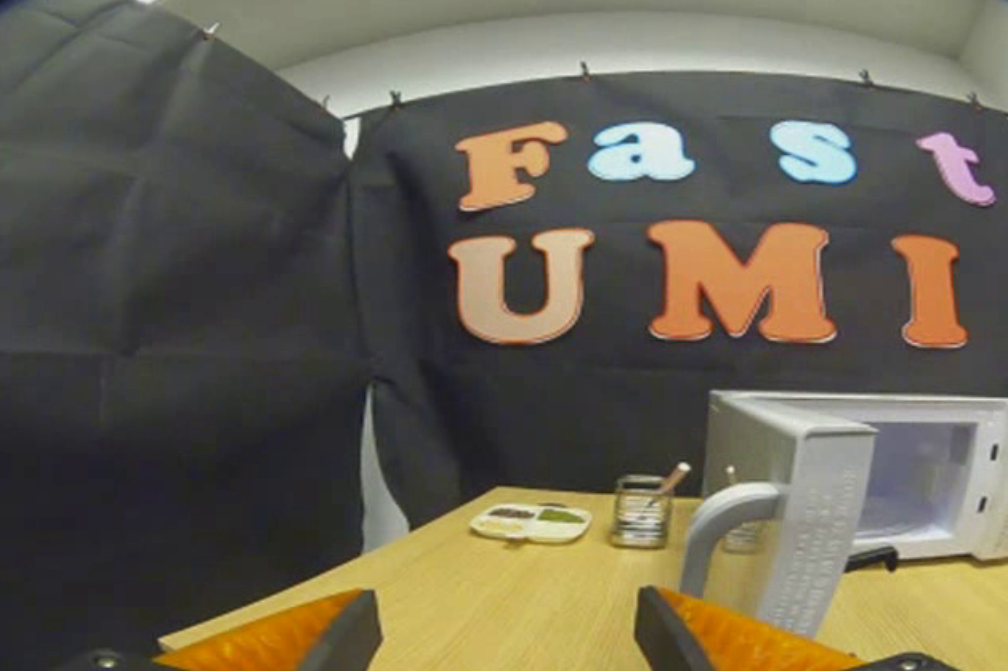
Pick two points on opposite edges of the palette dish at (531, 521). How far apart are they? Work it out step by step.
Actual size ~ 16.9 cm
Opposite edges: (473, 519), (588, 526)
Apparent size = sqrt((588 - 473)**2 + (526 - 519)**2) = 115 px
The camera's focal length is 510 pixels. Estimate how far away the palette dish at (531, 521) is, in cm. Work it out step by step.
Distance from the camera = focal length * actual size / apparent size = 510 * 16.9 / 115 = 74.9 cm
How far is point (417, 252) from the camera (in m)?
1.21
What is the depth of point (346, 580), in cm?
50.2
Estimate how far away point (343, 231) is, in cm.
119.3
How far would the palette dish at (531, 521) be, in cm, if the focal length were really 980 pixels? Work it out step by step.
Distance from the camera = focal length * actual size / apparent size = 980 * 16.9 / 115 = 144.0 cm
